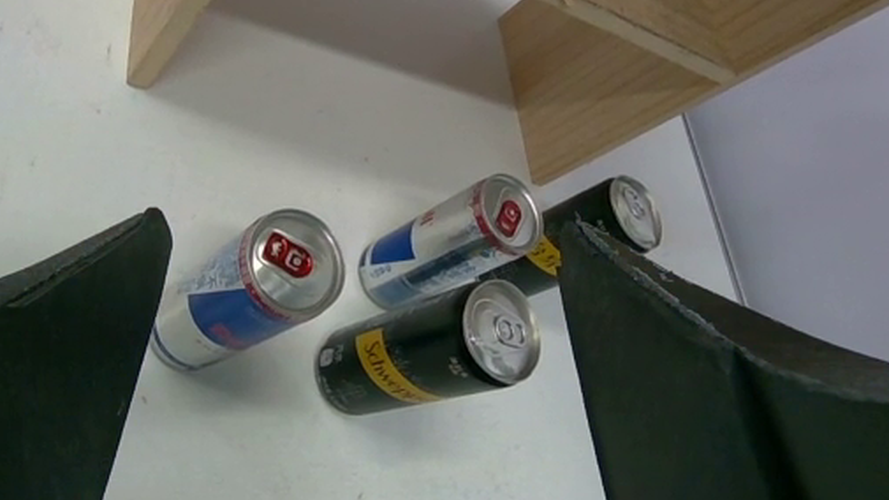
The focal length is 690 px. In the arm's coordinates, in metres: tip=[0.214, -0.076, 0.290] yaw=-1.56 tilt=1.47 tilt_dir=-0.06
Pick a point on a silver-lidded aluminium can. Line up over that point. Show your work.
Silver-lidded aluminium can: pixel (275, 275)
Going straight down, the gripper lands at: (44, 428)
Gap right in the picture: about 0.056 m
Gap up in the picture: about 0.055 m
Picture right, in the arm's axes = (cos(yaw), sin(yaw)) = (cos(-1.56), sin(-1.56)) = (0.011, -1.000)
Picture up, in the arm's axes = (-sin(yaw), cos(yaw)) = (1.000, 0.011)
Move = gap right * picture right + gap up * picture up = 0.056 * (0.011, -1.000) + 0.055 * (1.000, 0.011) = (0.056, -0.055) m
Goal = tip + move = (0.214, -0.076) + (0.056, -0.055) = (0.270, -0.131) m
Distance to move = sqrt(0.056^2 + (-0.055)^2) = 0.078 m
Lined up before the move (within 0.02 m)? 0.078 >= 0.02, so no
